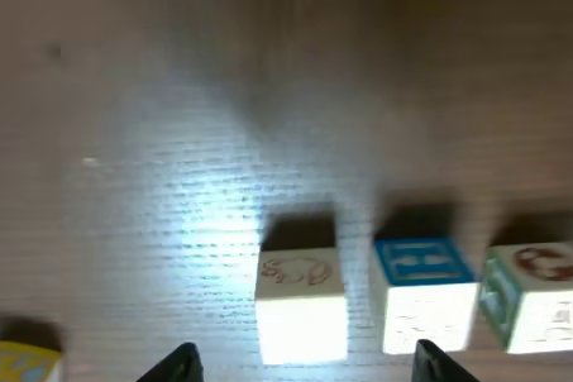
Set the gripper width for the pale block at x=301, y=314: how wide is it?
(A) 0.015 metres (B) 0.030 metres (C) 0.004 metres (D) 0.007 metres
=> B
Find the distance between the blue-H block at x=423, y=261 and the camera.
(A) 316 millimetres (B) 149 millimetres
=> B
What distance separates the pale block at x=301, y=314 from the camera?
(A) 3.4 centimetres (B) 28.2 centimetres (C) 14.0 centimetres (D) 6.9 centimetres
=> C
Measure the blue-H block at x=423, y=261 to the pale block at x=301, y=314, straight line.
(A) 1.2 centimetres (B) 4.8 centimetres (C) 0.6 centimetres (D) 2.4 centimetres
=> B
